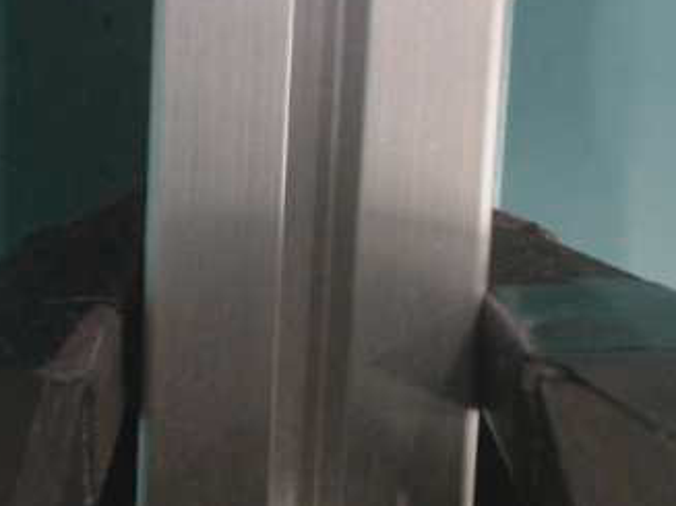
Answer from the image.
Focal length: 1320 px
- the spot at pixel 325,201 depth estimate: 0.11 metres
- the spot at pixel 431,463 camera distance: 0.11 metres
- distance from the spot at pixel 478,201 to the spot at pixel 275,327: 0.02 metres
- the spot at pixel 478,201 camera distance: 0.11 metres
